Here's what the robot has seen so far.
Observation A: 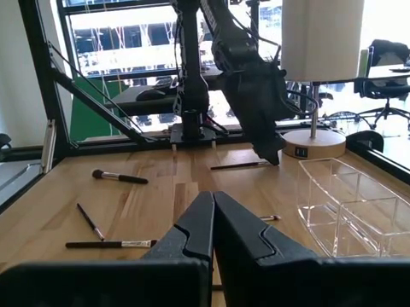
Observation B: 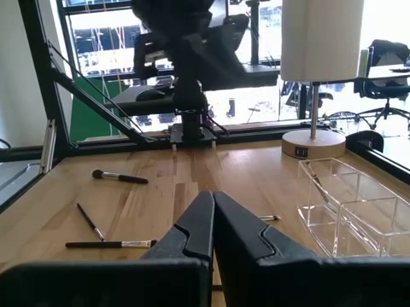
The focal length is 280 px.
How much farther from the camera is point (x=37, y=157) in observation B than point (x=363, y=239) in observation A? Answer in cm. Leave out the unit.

37.8

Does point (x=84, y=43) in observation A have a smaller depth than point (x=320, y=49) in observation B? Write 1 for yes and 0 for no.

0

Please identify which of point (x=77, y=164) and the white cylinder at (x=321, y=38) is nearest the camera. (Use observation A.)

white cylinder at (x=321, y=38)

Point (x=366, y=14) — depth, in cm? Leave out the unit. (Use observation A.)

53.9

